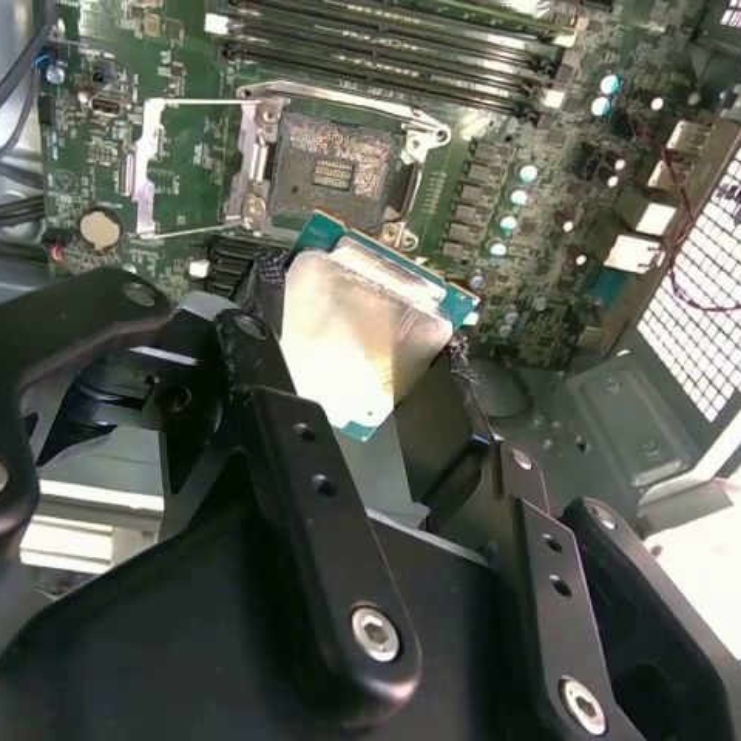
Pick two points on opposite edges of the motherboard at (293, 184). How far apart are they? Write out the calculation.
True span ≈ 30.5 cm
Endpoints: (47, 184), (673, 184)
Apparent span = 673 - 47 = 626 px
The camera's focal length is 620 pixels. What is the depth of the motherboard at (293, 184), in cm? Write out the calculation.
Depth = focal length × true span / apparent span = 620 × 30.5 / 626 = 30.2 cm
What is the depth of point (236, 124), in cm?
29.0
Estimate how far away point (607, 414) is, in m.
0.286
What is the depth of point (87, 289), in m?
0.096
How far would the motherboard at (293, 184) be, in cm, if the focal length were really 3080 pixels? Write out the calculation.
Depth = focal length × true span / apparent span = 3080 × 30.5 / 626 = 150.1 cm
